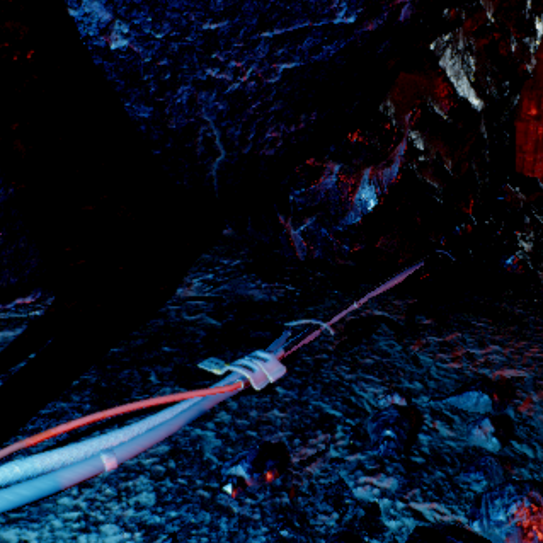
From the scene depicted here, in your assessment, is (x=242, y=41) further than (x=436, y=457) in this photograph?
Yes

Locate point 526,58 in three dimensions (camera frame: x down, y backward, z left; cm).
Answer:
(-159, -379, -191)

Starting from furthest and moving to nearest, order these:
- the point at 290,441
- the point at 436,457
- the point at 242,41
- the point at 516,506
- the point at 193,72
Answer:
the point at 193,72 > the point at 242,41 > the point at 290,441 > the point at 436,457 > the point at 516,506

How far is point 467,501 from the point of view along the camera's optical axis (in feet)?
5.71

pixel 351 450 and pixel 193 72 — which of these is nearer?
pixel 351 450

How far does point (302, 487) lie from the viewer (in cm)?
191

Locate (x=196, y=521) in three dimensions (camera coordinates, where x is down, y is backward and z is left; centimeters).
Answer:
(80, -181, 22)

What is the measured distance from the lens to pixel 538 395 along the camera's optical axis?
224 centimetres

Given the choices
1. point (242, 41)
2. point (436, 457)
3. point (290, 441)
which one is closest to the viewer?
point (436, 457)

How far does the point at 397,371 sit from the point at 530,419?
64 cm

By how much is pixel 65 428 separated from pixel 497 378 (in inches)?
71.0

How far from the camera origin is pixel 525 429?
6.76 feet

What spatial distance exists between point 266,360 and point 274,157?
1.19m

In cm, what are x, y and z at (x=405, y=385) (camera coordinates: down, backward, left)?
(52, -241, -62)

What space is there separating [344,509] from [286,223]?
82.1 inches

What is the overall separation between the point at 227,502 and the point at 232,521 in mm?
83

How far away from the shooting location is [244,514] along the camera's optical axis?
182 cm

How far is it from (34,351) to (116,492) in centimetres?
126

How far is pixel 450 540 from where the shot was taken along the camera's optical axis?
1561 mm

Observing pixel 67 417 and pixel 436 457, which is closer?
pixel 436 457

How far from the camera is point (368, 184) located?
3357mm

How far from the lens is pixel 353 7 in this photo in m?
2.16

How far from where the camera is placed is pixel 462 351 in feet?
8.66
